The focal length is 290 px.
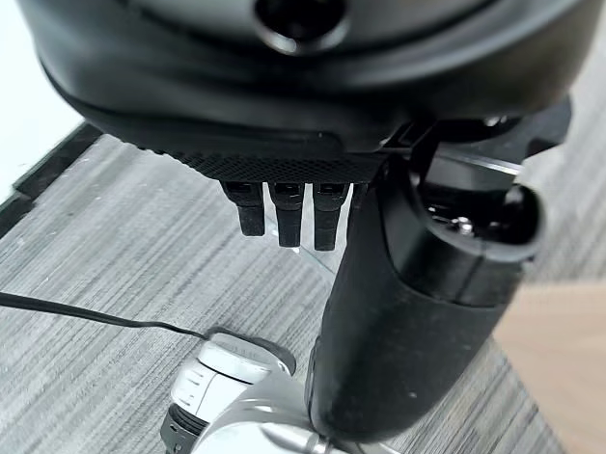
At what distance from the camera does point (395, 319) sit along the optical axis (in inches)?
2.48

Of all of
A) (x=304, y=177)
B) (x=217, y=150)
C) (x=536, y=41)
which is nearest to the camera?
(x=536, y=41)

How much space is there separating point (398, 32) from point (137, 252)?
64.1 cm

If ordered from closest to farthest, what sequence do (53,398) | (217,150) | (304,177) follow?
(217,150) → (304,177) → (53,398)

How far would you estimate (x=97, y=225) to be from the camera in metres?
0.586

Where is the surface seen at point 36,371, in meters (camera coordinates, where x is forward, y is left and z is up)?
(0.532, 0.478, -0.260)

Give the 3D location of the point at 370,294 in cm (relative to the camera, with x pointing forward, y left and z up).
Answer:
(6.6, -1.5, -1.5)

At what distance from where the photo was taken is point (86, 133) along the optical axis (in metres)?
0.604

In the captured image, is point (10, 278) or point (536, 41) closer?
point (536, 41)

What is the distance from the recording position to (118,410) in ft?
1.750

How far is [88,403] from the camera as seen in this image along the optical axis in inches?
20.90

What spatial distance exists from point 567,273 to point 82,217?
1.056 metres

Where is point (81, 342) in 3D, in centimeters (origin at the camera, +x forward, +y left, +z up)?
(54.8, 40.5, -21.3)

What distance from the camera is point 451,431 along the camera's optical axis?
1.900ft

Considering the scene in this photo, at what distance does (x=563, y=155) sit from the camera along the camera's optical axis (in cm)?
71.7

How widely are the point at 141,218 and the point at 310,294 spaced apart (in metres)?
0.368

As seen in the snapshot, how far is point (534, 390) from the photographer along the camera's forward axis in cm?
53.0

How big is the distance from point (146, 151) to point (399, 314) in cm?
67.4

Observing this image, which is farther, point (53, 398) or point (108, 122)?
point (53, 398)

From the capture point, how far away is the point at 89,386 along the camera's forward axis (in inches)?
21.11

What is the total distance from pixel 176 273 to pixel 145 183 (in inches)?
7.54

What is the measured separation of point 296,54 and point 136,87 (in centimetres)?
2.7
